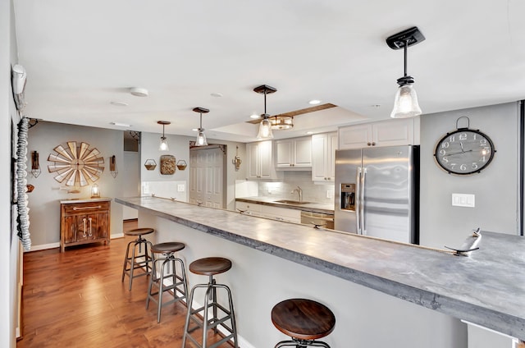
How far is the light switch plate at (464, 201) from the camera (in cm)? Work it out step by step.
Edge pixels: (451, 200), (475, 201)
Physical span ≈ 26.2 cm
Apparent span = √((475 - 451)² + (201 - 200)²) = 24 px
Focal length ≈ 270 px
Distance from the camera = focal length · physical span / apparent span = 270 · 26.2 / 24 = 294.8 cm
